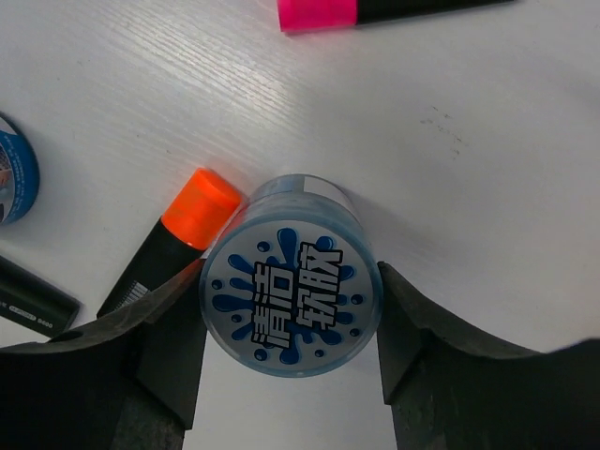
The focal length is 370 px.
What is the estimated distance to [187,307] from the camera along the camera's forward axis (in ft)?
0.36

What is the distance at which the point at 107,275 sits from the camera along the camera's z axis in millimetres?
199

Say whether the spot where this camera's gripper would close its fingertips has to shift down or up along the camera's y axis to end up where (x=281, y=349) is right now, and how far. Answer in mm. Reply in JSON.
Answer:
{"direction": "down", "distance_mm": 26}

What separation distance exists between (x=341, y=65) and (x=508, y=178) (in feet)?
0.33

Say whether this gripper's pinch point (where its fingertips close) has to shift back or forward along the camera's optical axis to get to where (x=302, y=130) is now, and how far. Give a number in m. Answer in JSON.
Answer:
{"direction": "forward", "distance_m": 0.026}

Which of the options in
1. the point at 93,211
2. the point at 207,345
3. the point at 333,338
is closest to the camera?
the point at 333,338

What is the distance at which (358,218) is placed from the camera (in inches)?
7.40

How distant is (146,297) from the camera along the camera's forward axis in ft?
0.34

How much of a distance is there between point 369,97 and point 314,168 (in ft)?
0.14

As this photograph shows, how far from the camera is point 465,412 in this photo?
61 mm

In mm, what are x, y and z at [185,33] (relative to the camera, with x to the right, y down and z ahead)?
(-55, -85, 163)

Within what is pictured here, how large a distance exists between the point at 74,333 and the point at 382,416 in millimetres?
202

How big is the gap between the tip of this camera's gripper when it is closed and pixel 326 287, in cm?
2.8

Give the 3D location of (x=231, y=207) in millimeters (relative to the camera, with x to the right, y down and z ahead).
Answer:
(-36, -7, 173)

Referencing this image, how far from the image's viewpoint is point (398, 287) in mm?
111

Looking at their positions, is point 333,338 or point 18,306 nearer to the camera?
point 333,338

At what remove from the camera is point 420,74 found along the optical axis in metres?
0.17

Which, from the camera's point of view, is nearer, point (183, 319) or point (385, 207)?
point (183, 319)

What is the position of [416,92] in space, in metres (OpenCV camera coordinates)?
(0.050, -0.060, 0.170)

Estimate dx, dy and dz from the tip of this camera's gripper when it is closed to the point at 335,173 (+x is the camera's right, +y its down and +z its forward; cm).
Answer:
(1.9, -4.3, 3.3)

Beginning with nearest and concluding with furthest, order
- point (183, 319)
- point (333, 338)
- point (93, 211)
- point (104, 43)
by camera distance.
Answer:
point (183, 319)
point (333, 338)
point (104, 43)
point (93, 211)

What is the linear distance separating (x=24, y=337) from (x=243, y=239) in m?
0.18

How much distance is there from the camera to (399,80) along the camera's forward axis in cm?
16.9

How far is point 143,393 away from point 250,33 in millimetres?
147

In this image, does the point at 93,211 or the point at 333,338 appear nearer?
the point at 333,338

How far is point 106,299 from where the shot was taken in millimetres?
196
